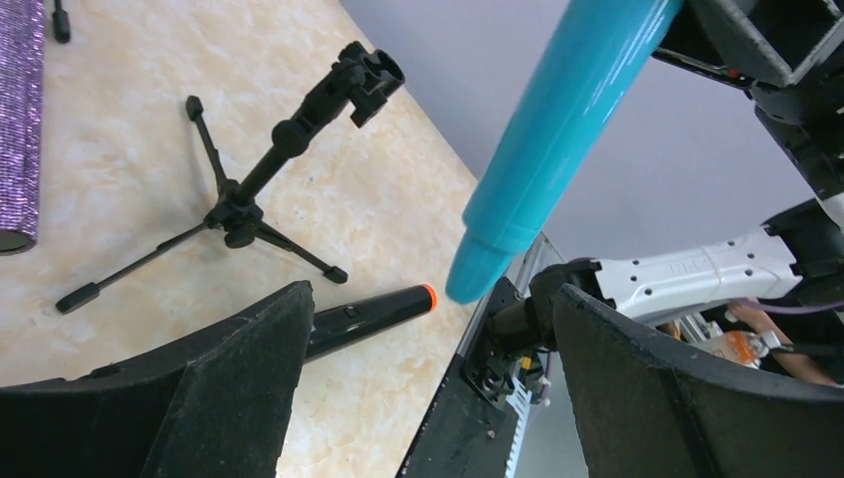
> If the gripper were to line up with the small black tripod stand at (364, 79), would it shift left or right?
(a) right
(b) left
b
> Forward gap along the gripper's axis between gripper tips and the small black tripod stand?
(a) 30 cm
(b) 15 cm
(c) 60 cm
b
